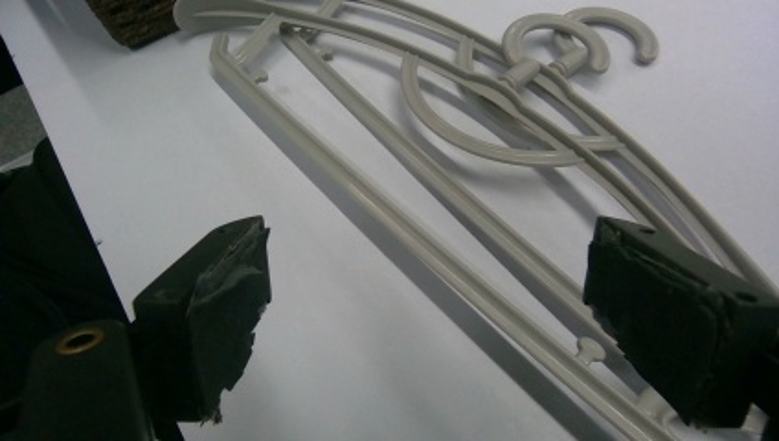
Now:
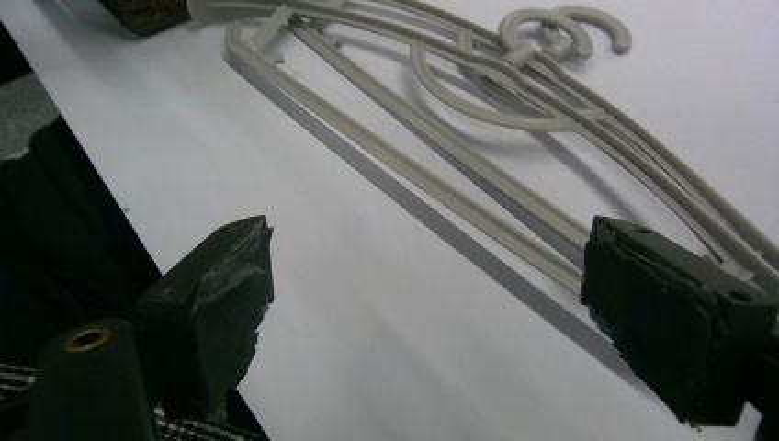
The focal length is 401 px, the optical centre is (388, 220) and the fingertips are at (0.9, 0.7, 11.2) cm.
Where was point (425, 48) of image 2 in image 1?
[419, 63]
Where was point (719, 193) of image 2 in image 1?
[733, 239]
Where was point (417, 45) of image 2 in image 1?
[410, 60]
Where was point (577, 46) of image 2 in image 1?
[592, 60]
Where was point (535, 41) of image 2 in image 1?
[545, 50]
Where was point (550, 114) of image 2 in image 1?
[550, 145]
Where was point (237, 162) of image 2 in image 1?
[213, 191]
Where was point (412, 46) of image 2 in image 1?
[404, 62]
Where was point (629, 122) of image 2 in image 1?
[642, 153]
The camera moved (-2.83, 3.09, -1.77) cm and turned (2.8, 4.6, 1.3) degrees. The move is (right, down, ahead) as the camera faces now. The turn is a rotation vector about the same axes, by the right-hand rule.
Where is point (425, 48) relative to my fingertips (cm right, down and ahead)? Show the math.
Same point in image 1: (419, 63)
Lens distortion: small
With the camera's turn undone = (419, 63) rotated by (-2.8, -4.6, -1.3) degrees = (383, 85)
Shift in x = 383 - 425 = -42 px
Pixels from centre = 383 - 388 = -5 px
Depth = (focal length · move right - pixels from centre · move ahead) / shift = (401 · (-2.83) - (-5) · (-1.77)) / (-42) = (-1134.83 - 8.85) / (-42) = -1143.68 / (-42) = 27.2 cm
Right of the camera = (x - centre x) · depth / focal length = (425 - 388) · 27.2 / 401 = 2.5 cm
Down from the camera = (y - centre y) · depth / focal length = (48 - 220) · 27.2 / 401 = -11.7 cm
From the fingertips = (right, down, depth) - fingertips = (2.5, -11.7, 27.2) - (0.9, 0.7, 11.2) = (1.6, -12.4, 16.0) cm
Is that point where the fingertips would close? no
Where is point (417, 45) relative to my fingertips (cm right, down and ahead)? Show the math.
Same point in image 1: (410, 60)
Lens distortion: small
With the camera's turn undone = (410, 60) rotated by (-2.8, -4.6, -1.3) degrees = (374, 82)
Shift in x = 374 - 417 = -43 px
Pixels from centre = 374 - 388 = -14 px
Depth = (focal length · move right - pixels from centre · move ahead) / shift = (401 · (-2.83) - (-14) · (-1.77)) / (-43) = (-1134.83 - 24.78) / (-43) = -1159.61 / (-43) = 27.0 cm
Right of the camera = (x - centre x) · depth / focal length = (417 - 388) · 27.0 / 401 = 2.0 cm
Down from the camera = (y - centre y) · depth / focal length = (45 - 220) · 27.0 / 401 = -11.8 cm
From the fingertips = (right, down, depth) - fingertips = (2.0, -11.8, 27.0) - (0.9, 0.7, 11.2) = (1.1, -12.5, 15.8) cm
Is that point where the fingertips would close? no
